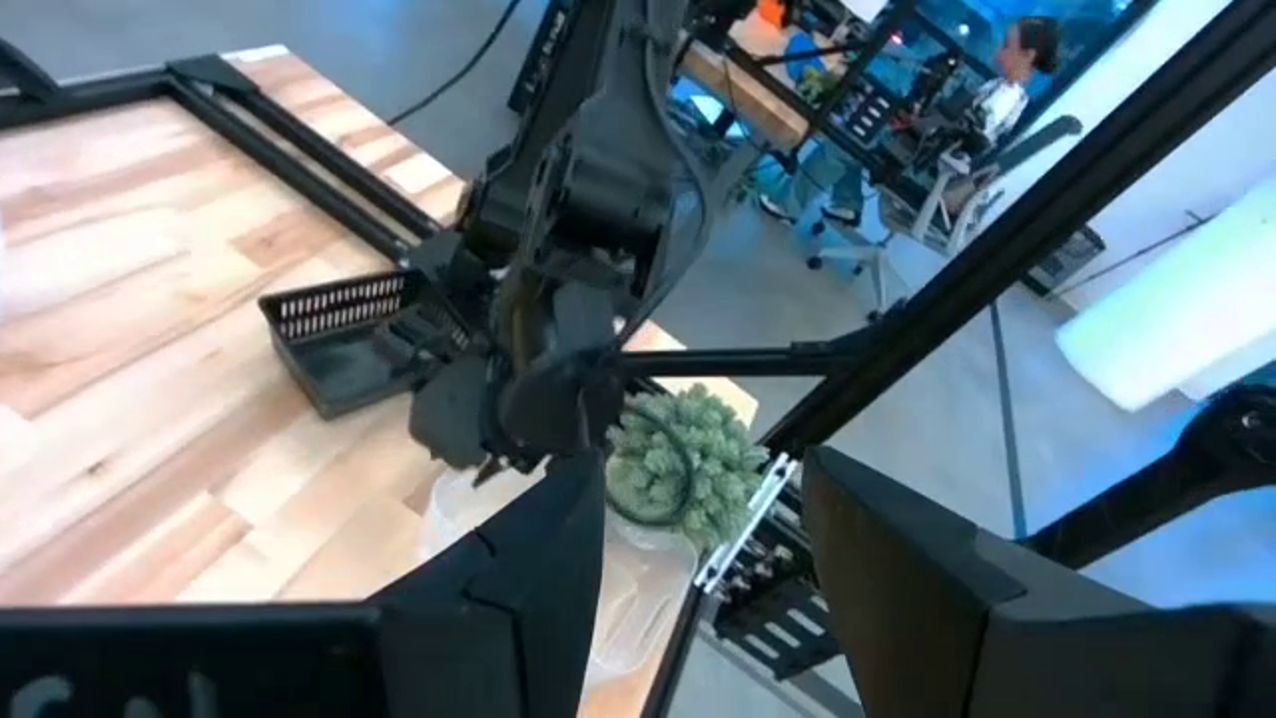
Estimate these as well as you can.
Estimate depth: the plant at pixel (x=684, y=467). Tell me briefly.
Roughly 53.8cm.
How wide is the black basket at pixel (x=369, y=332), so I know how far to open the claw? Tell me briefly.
About 11.3cm, judging by the image.
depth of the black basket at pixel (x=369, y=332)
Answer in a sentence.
It's about 60.9cm away.
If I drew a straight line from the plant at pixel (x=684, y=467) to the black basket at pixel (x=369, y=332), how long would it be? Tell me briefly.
roughly 32.4cm
